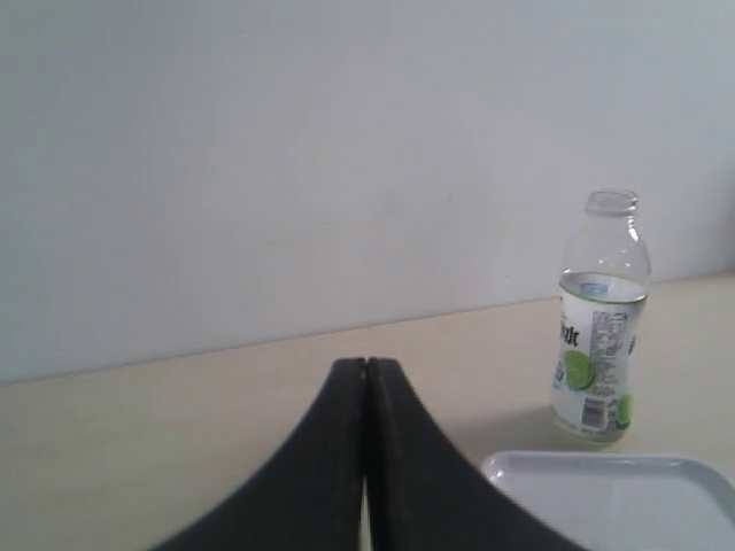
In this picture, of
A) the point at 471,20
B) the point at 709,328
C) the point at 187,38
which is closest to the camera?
the point at 187,38

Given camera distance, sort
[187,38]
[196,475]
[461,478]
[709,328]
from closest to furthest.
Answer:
[461,478] → [196,475] → [187,38] → [709,328]

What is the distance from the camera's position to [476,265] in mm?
768

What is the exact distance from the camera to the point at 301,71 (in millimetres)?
594

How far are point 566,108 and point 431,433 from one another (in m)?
0.712

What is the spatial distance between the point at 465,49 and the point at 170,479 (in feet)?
1.736

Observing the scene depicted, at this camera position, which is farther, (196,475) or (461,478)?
(196,475)

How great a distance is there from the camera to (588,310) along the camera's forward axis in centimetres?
45.4

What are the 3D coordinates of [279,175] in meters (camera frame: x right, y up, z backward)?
(-0.095, 0.084, -0.627)

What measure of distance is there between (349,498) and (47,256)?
0.600 meters

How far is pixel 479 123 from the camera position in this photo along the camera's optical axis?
2.257ft

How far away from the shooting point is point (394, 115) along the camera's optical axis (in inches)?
25.47

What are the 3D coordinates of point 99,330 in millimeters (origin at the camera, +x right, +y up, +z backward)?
(-291, -87, -624)

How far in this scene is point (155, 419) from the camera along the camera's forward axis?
549 mm

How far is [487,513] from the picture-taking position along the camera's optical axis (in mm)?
66

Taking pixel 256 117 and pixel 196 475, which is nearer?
pixel 196 475

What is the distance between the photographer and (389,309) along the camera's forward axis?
2.449 feet

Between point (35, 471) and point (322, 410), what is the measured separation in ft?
1.633

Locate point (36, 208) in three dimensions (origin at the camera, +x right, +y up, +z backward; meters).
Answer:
(-0.320, 0.041, -0.555)

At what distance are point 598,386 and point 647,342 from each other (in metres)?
0.252

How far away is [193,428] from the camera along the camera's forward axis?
0.533m

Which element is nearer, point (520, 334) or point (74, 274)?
point (74, 274)

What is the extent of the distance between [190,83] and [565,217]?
51.8 cm
